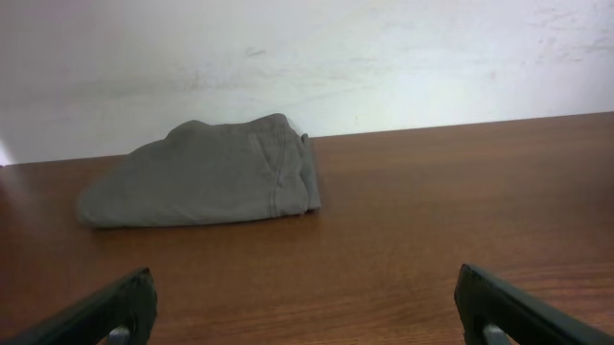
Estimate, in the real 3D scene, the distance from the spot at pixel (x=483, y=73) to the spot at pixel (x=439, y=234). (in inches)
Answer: 15.8
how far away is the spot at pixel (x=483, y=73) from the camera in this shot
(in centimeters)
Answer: 60.2
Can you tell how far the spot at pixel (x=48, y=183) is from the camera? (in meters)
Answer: 0.531
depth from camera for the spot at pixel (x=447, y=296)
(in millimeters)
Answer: 292
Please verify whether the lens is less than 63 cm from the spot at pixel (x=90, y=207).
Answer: Yes.
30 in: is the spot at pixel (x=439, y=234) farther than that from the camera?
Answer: No.
